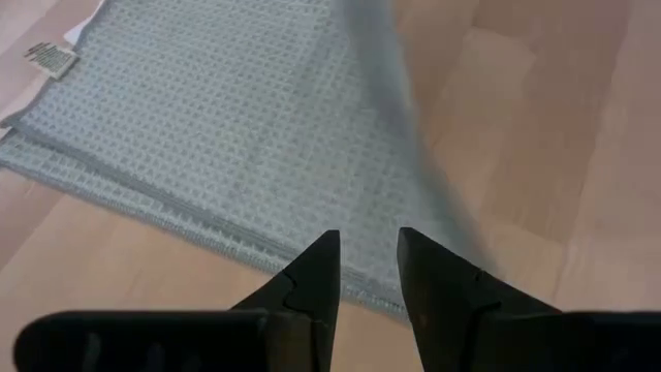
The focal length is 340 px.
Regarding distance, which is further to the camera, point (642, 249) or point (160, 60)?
point (160, 60)

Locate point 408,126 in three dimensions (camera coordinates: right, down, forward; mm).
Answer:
(48, -40, 214)

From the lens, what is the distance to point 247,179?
0.682 feet

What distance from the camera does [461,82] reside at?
0.738ft

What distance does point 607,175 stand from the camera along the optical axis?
19.2cm

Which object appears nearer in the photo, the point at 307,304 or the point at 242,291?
the point at 307,304

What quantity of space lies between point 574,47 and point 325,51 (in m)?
0.17

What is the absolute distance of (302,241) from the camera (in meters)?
0.19

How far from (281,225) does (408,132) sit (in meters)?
0.10

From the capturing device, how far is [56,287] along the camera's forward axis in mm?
190

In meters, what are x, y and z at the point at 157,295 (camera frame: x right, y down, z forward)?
(-0.098, 0.059, 0.184)

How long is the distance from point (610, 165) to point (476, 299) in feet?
0.63

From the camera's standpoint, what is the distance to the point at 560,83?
0.22 metres

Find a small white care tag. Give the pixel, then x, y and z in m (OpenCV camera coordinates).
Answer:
[51, 59], at (-0.224, -0.103, 0.263)

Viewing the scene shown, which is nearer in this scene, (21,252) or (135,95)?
(21,252)

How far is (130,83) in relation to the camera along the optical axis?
0.25 m

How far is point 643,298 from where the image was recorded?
165 mm

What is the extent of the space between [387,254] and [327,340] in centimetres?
10.0
